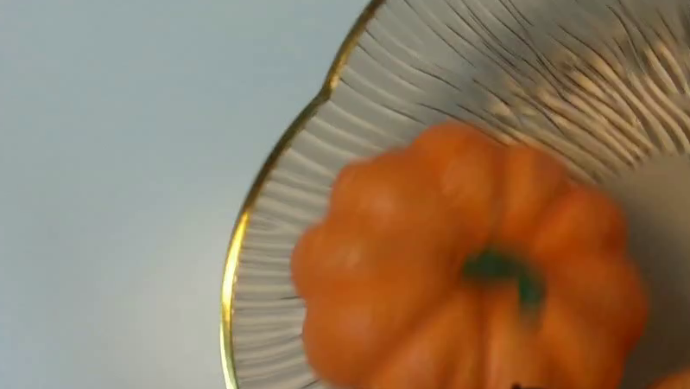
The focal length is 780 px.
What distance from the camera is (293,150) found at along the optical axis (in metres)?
0.226

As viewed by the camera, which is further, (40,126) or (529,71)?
(40,126)

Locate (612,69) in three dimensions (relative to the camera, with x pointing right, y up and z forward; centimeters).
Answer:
(7.9, 3.7, 22.9)

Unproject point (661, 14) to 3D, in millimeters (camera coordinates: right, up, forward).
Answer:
(91, 52, 224)

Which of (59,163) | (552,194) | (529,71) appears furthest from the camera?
(59,163)

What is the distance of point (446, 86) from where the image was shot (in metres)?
0.226

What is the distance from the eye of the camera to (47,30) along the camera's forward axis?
0.319 meters

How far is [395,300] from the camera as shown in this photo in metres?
0.173

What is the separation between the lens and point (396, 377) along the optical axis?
0.558ft

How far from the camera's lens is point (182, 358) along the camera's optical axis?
0.838 feet

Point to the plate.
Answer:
(323, 94)

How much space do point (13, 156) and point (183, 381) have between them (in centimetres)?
11.4

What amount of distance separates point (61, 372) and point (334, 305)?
13.1 centimetres

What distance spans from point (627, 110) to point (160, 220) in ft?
0.517

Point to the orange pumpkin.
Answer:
[457,266]

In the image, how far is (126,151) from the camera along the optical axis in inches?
11.40

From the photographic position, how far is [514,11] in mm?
227

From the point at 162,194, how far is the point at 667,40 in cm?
17.2

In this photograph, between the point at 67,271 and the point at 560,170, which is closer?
the point at 560,170
